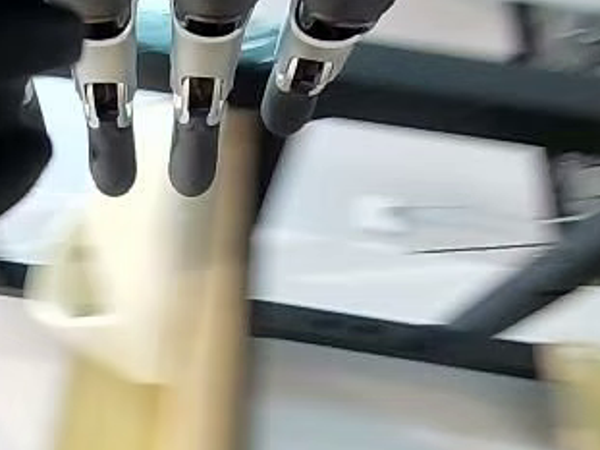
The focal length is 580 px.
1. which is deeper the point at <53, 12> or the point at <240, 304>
the point at <240, 304>
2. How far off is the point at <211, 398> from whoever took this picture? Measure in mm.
167 millimeters
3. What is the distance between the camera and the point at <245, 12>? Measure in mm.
100 millimeters
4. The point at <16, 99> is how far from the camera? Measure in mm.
50 millimeters
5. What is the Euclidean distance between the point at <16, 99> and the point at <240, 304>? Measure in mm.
136 millimeters
